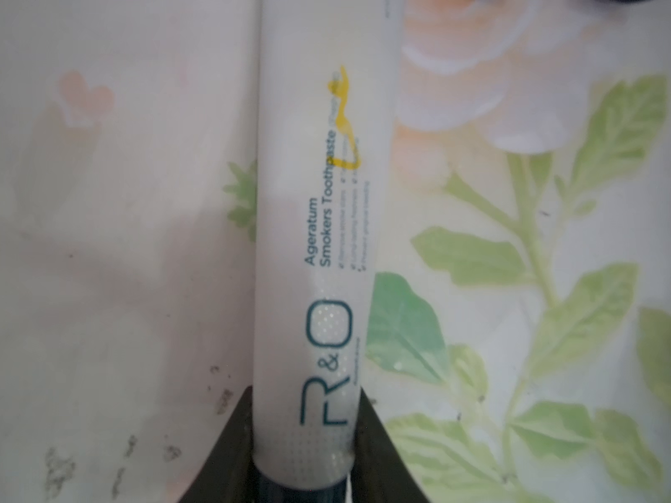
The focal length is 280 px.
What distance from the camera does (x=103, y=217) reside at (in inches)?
3.34

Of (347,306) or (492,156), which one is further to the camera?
(492,156)

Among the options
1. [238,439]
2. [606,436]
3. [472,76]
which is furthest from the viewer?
[606,436]

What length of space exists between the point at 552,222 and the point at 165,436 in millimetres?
153

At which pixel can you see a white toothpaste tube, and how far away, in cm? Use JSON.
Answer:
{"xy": [316, 262], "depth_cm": 7.0}

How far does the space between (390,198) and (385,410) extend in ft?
0.230

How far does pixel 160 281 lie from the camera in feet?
0.292

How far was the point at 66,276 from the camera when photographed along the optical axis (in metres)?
0.084

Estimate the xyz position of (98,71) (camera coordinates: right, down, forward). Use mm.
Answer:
(-75, -53, 81)

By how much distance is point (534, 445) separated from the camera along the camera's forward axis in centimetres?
11.5

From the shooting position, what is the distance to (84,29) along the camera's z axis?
8.0 cm

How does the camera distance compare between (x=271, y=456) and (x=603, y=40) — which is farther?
(x=603, y=40)

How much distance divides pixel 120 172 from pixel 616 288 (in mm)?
180

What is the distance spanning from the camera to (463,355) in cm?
10.7

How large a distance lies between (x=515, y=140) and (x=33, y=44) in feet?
0.527

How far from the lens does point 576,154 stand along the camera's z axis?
0.353 feet

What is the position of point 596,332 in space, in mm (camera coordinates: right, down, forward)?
(97, 28, 116)

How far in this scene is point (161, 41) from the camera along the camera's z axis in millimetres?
84
